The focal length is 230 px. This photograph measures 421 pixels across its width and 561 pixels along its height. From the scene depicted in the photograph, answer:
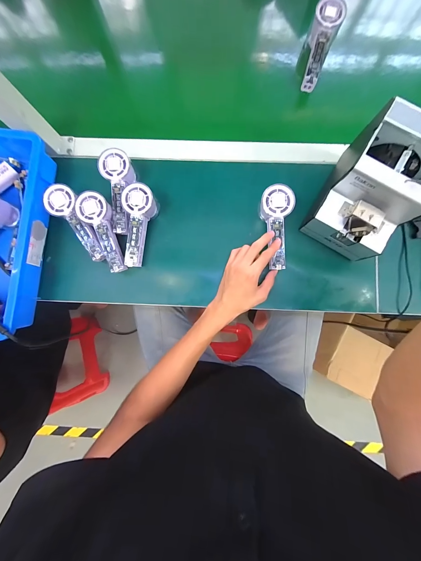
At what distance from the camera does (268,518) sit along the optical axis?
0.190m

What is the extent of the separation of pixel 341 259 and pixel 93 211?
478mm

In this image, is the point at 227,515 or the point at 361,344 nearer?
the point at 227,515

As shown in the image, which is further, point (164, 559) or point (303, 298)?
point (303, 298)

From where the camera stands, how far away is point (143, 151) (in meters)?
0.481

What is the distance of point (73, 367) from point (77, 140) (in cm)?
125.0

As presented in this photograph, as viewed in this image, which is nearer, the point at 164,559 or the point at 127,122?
the point at 164,559

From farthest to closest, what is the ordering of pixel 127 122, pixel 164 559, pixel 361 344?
1. pixel 127 122
2. pixel 361 344
3. pixel 164 559

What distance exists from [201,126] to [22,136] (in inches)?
34.91

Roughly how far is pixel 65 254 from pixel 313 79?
2.046 ft

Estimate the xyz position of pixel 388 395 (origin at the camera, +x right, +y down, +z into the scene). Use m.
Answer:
(0.245, 0.159, 0.318)

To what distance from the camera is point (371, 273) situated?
456mm

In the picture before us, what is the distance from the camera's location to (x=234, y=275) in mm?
401

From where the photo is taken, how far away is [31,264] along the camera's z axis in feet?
1.408

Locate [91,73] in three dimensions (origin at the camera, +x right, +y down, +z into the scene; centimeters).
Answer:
(-39.4, -68.6, 76.6)

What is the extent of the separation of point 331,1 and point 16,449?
4.170 feet

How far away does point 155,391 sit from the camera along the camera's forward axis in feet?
1.276

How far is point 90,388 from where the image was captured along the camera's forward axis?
3.555 ft

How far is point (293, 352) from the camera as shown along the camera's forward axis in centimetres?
59.0

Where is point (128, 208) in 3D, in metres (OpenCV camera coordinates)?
(-0.148, -0.131, 0.418)

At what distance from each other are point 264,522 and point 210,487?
5.3cm

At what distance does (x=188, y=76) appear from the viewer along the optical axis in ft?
3.301

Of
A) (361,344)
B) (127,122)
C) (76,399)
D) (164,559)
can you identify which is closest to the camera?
(164,559)
